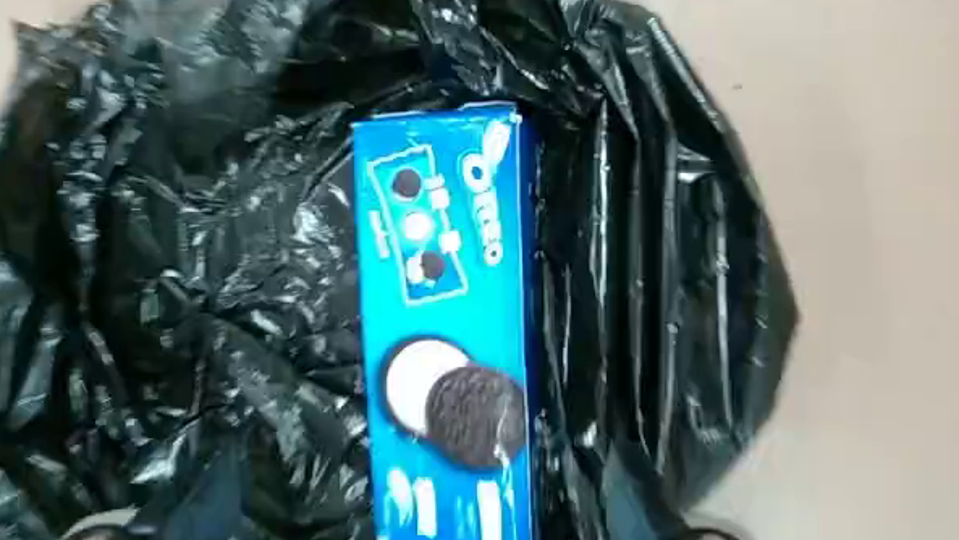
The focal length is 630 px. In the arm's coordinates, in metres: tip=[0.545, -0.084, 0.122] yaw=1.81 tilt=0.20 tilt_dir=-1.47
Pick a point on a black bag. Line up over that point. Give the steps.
Black bag: at (151, 262)
Where the gripper would land: (478, 369)
Offset right in the picture ≈ -0.173 m
Offset up in the picture ≈ 0.029 m
Picture right, in the arm's axes = (cos(yaw), sin(yaw)) = (cos(1.81), sin(1.81)) = (-0.237, 0.972)
Picture up, in the arm's axes = (-sin(yaw), cos(yaw)) = (-0.972, -0.237)
Move = offset right × picture right + offset up × picture up = -0.173 × (-0.237, 0.972) + 0.029 × (-0.972, -0.237) = (0.013, -0.175) m
New position = tip + move = (0.545, -0.084) + (0.013, -0.175) = (0.558, -0.259) m
Distance to move = √(0.013² + (-0.175)²) = 0.175 m
Lined up to begin with (within 0.02 m)? 0.175 ≥ 0.02, so no
